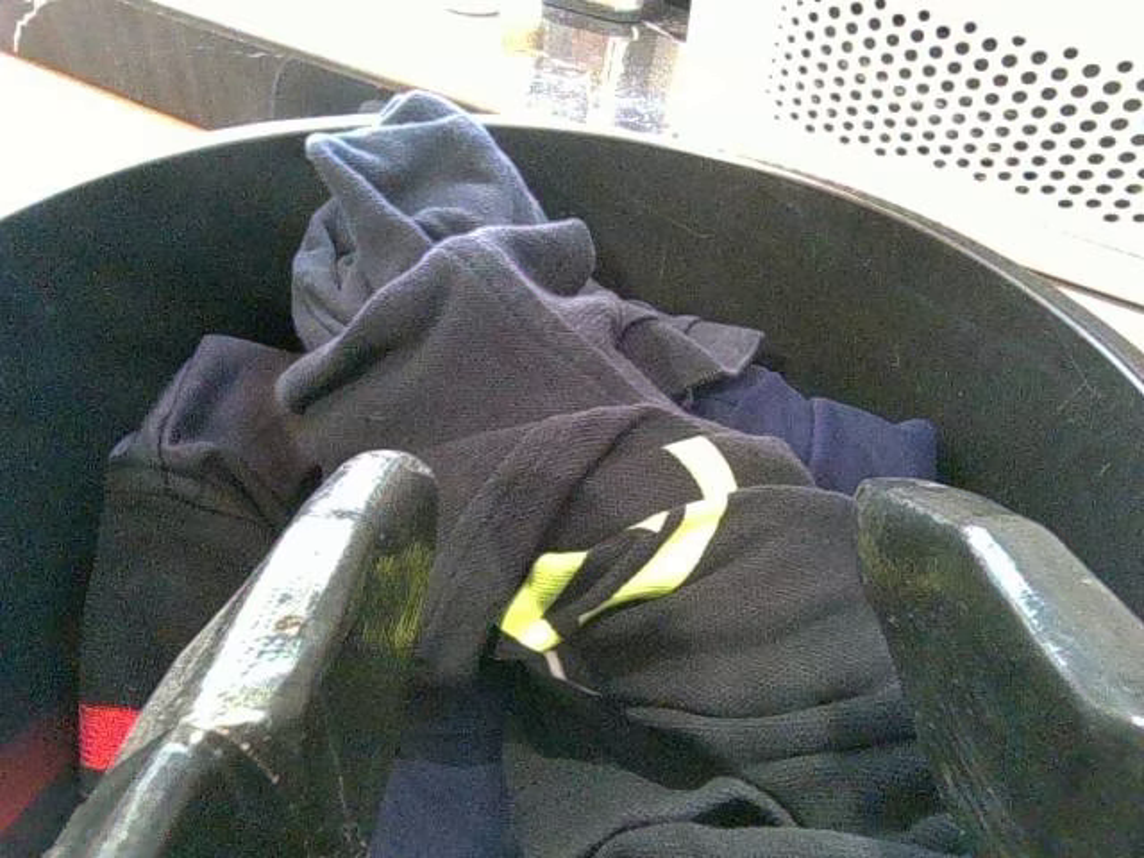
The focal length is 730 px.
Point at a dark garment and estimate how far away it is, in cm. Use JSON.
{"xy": [844, 442], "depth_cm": 23.0}
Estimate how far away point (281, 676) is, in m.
0.06
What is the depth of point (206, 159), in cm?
20.5
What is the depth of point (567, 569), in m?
0.16
